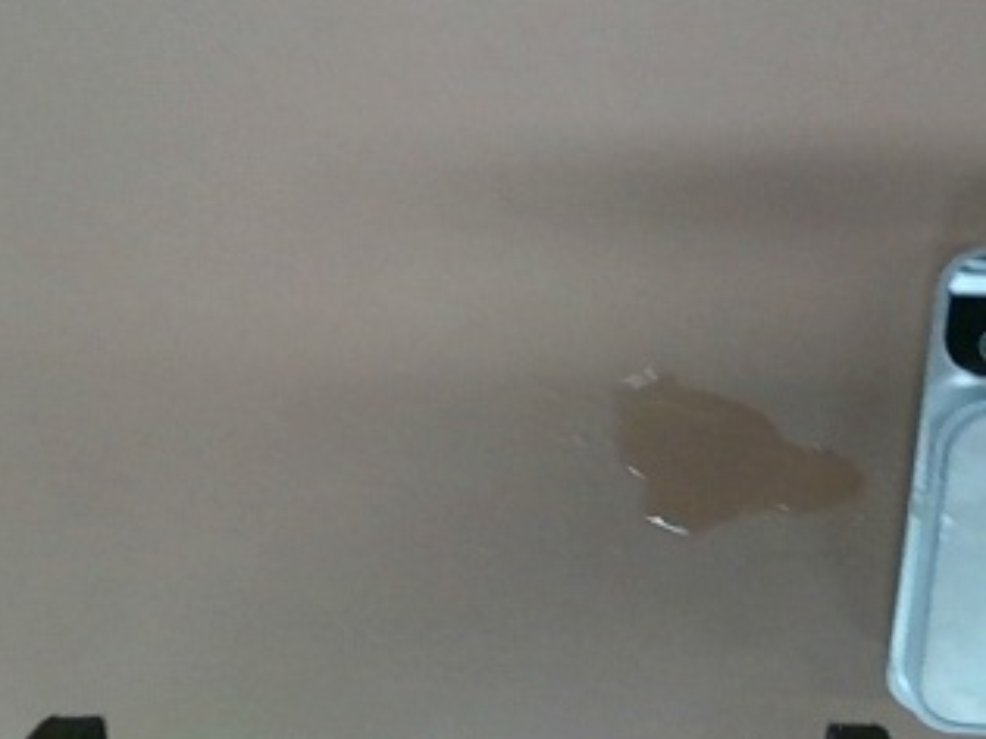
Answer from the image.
**Question:** Say the wet stain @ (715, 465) is blown leftward. Does it drift toward the edge or the middle of the image?
**Answer:** The middle.

**Question:** If you cut the photo in half but wanted to keep the wet stain, which half would you throw away, right or left?
**Answer:** Left.

